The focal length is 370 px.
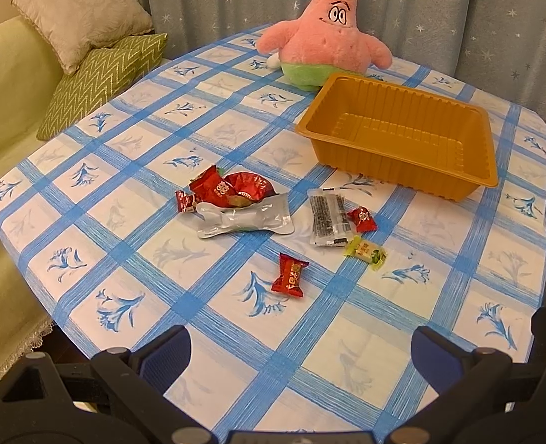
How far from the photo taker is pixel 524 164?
546 millimetres

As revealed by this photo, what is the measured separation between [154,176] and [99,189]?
86 mm

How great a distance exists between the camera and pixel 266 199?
1.446 feet

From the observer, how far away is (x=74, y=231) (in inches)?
18.00

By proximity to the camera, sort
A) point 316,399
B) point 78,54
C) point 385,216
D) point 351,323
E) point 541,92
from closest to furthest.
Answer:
1. point 316,399
2. point 351,323
3. point 385,216
4. point 541,92
5. point 78,54

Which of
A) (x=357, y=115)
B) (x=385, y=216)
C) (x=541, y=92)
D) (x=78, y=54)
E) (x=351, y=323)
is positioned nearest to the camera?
(x=351, y=323)

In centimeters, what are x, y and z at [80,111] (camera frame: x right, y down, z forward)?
(-62.9, -36.2, 106.8)

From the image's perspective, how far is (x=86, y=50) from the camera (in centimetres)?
110.9

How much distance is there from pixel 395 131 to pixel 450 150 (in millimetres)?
98

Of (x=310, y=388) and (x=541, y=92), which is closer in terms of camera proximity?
(x=310, y=388)

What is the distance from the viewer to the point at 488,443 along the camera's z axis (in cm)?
4.9

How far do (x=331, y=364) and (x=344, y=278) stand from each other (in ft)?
0.339

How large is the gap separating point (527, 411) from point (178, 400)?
32.0cm

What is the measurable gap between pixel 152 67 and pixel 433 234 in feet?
3.686

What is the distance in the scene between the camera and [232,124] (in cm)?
61.4

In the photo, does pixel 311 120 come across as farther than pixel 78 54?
No

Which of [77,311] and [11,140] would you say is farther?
[11,140]

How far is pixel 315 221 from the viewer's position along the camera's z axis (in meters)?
0.442

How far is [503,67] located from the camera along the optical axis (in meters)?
0.740

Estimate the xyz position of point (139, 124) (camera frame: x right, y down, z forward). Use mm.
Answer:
(-241, -176, 626)

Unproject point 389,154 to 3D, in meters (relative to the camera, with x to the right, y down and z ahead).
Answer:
(0.144, -0.086, 0.448)

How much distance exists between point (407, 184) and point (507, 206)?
0.162 m

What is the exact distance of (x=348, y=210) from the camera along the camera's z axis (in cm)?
47.7
